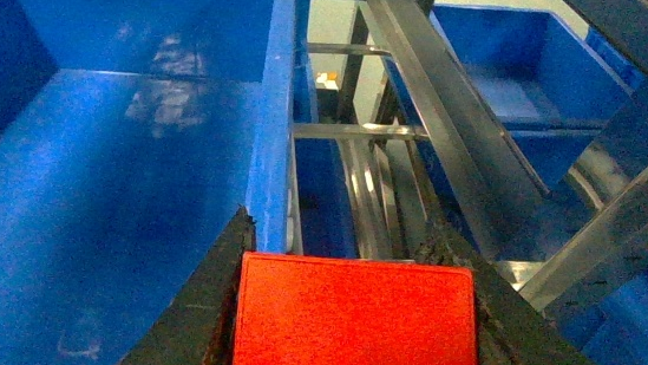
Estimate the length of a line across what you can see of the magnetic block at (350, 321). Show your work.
Actual span ≈ 3.9 cm
Edges: (235, 321), (476, 321)
Apparent span = 476 - 235 = 241 px
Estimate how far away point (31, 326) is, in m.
0.333
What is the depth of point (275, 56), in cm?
31.7
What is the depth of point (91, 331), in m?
0.334
